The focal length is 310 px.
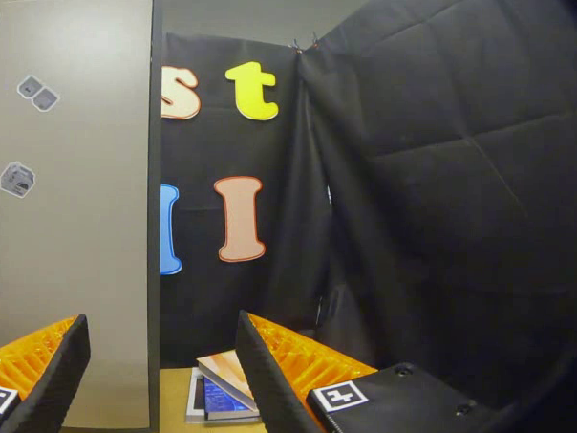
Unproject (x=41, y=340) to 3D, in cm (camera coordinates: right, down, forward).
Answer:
(-9.6, 6.6, 8.9)

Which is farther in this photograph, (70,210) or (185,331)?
(185,331)

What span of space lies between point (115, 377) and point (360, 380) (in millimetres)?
352

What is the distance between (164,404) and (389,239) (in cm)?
75.1

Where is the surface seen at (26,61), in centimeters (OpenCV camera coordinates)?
(-28.9, -21.3, 21.5)

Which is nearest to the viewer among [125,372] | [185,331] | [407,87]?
[125,372]

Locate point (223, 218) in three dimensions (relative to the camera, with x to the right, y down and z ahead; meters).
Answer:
(-0.215, 0.007, 0.994)

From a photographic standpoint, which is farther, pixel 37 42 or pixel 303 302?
pixel 303 302

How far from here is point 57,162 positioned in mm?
251

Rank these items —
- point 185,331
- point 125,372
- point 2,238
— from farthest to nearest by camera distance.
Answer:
1. point 185,331
2. point 125,372
3. point 2,238

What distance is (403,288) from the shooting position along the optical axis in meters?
0.801

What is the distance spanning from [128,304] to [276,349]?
258 mm

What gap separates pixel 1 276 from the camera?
213 millimetres

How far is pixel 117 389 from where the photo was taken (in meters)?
0.296

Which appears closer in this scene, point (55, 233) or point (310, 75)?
point (55, 233)

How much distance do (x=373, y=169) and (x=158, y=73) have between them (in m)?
0.695

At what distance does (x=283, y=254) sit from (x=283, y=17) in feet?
3.719

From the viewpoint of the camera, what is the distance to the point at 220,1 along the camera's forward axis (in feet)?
3.209

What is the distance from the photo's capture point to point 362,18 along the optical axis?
0.795 metres

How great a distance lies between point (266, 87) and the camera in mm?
1090

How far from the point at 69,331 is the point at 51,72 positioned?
337 mm

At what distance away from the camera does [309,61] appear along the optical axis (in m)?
1.101

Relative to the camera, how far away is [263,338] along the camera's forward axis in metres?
0.127
